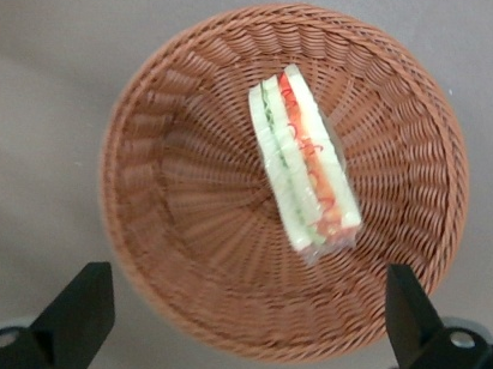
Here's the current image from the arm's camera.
Input: Check whether the width of the sandwich is under 0.02 metres. Reply YES or NO.
Output: NO.
Input: Can you tell how far the round reddish-brown wicker basket is from the camera (metres)?
Output: 0.414
